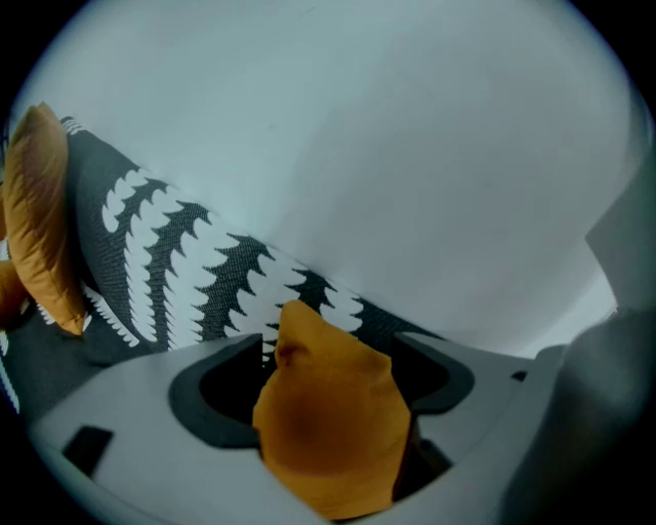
Camera-to-pixel x=405, y=273 range, in centimeters? Tell me briefly.
That's 15.0 cm.
What's the depth of pixel x=360, y=216 in this frame, in centimeters? Tell me briefly.
Around 13.5 cm.
How far apart are pixel x=365, y=148 and pixel x=200, y=294 in real space, point to point, in centimeters? Tell me briefly.
My estimate is 18.3 cm.
Give the range difference of pixel x=473, y=263 relative to pixel x=310, y=158. Give it in centimeters. Tell me briefly.
Just about 2.5 cm.
